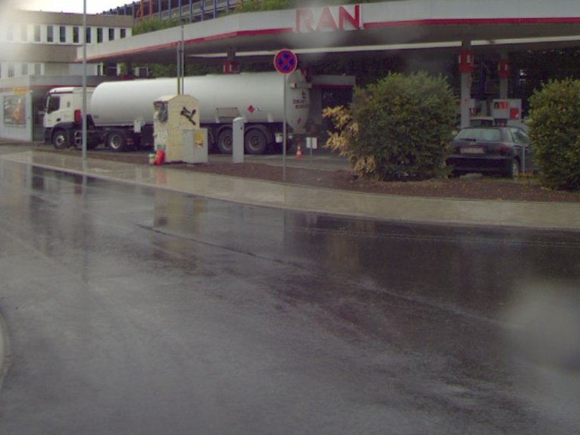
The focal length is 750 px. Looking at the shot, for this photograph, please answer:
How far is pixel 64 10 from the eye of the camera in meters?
66.4

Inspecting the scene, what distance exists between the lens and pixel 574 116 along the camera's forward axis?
15810 mm

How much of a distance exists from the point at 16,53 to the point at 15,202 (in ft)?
183

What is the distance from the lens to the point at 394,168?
17.4m

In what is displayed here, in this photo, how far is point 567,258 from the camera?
52.9 ft

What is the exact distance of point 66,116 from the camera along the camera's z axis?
35012mm

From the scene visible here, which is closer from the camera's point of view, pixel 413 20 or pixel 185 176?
pixel 185 176

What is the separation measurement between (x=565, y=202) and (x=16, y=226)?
9815 mm

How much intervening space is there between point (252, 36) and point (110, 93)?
7.86 metres

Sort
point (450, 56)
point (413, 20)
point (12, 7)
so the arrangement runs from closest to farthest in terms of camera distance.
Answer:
point (413, 20) < point (450, 56) < point (12, 7)

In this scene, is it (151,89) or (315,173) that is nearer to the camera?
(315,173)

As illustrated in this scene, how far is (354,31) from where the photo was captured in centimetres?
2886

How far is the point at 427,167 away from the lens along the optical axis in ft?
58.7

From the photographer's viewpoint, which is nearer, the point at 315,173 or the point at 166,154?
the point at 315,173

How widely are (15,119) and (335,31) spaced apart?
24.4m

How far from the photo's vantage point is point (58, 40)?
2627 inches

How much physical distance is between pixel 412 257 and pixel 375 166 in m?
2.11

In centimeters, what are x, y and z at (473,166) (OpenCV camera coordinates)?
(452, -128, 1949)

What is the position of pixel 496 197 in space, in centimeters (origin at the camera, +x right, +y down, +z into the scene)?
(390, -42, 1507)

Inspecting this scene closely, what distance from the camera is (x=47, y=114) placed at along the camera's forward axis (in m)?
35.7

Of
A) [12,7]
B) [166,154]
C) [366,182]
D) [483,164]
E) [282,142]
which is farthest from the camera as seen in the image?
[12,7]

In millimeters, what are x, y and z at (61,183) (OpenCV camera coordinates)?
(-11210, -1537, 35619)

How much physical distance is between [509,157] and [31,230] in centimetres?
1263
